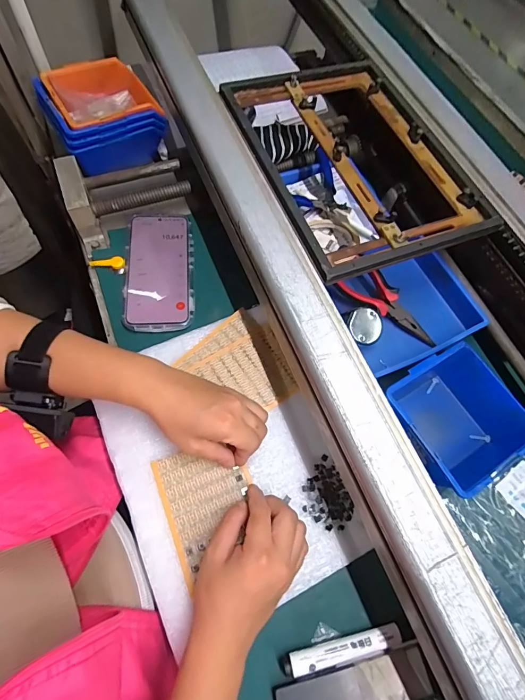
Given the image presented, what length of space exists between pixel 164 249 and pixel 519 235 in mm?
406

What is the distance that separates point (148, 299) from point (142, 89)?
0.335 m

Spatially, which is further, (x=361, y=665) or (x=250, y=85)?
(x=250, y=85)

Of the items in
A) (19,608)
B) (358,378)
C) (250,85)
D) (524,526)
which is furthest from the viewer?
(250,85)

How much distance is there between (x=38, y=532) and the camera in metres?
0.206

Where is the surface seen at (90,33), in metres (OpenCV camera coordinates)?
(-0.477, -0.876, 1.028)

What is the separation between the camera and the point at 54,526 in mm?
216

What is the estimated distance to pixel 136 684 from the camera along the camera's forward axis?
308 millimetres

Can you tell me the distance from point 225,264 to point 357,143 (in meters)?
0.265

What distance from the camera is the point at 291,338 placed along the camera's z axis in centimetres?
32.9

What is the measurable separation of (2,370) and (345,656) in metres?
0.381

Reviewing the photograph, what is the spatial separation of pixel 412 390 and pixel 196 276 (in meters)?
0.295

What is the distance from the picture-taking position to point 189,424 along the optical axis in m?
0.321

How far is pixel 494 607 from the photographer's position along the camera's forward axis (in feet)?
0.829

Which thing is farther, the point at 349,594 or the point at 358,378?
the point at 349,594

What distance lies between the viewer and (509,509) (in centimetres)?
39.1

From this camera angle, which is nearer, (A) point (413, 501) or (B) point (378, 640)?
(A) point (413, 501)

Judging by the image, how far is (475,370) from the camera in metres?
0.424

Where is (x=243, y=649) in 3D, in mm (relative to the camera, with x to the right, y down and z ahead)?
(-15, 230, 285)

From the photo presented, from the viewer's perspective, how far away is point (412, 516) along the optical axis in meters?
0.267

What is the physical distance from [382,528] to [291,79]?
516 mm

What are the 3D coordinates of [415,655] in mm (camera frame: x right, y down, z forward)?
(135, 271, 329)

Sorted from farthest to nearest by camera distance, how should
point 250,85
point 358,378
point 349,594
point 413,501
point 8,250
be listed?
point 8,250 → point 250,85 → point 349,594 → point 358,378 → point 413,501
